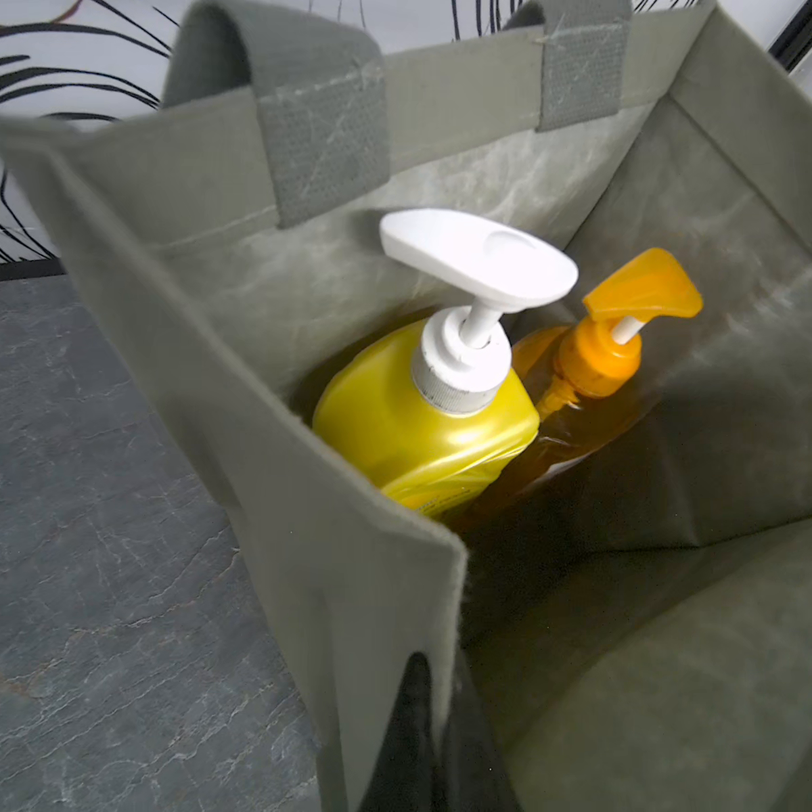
If the camera image is displayed rotated a half-turn, which side, left or right, would the yellow bottle at pixel (428, 415) be on relative to the small orange bottle at pixel (577, 367)?
right

Which is horizontally closer to the image's left edge, the small orange bottle at pixel (577, 367) or the yellow bottle at pixel (428, 415)?
the yellow bottle

